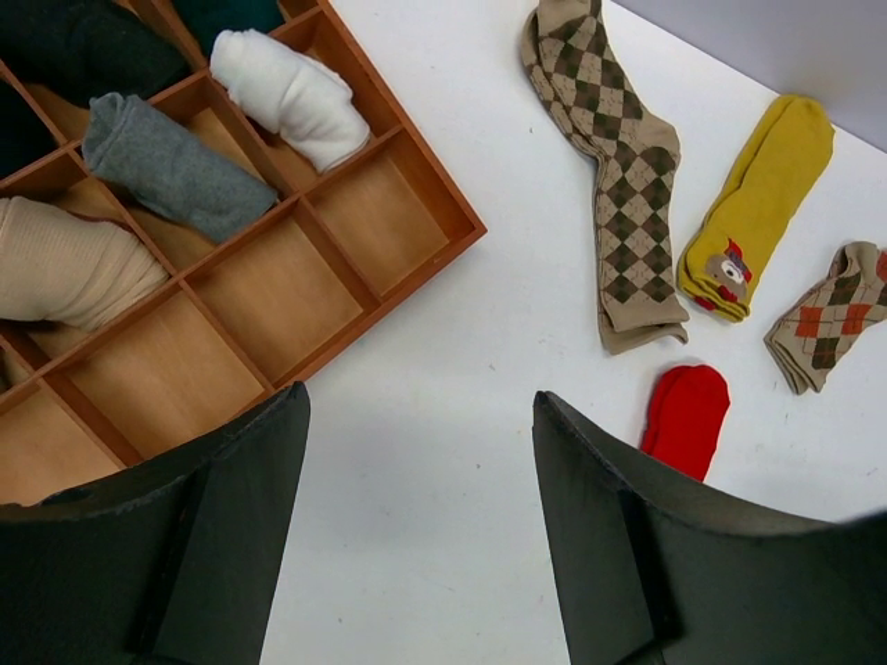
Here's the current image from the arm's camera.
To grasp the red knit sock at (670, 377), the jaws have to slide right.
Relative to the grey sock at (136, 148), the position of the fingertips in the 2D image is lower.
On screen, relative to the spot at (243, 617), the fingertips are higher.
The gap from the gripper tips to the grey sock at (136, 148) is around 8.8 in.
